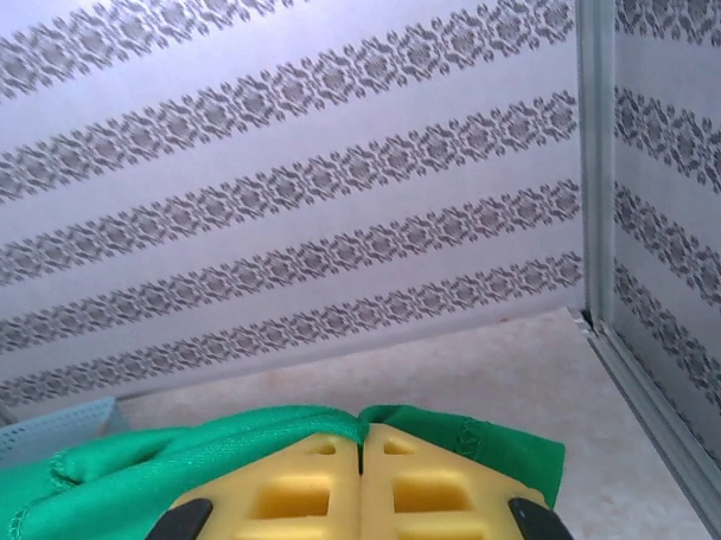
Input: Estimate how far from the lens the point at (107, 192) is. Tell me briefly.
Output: Around 72.3 centimetres.
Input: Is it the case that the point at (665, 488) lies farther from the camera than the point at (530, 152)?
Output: No.
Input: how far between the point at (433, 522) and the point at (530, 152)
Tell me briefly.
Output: Approximately 71.1 centimetres.
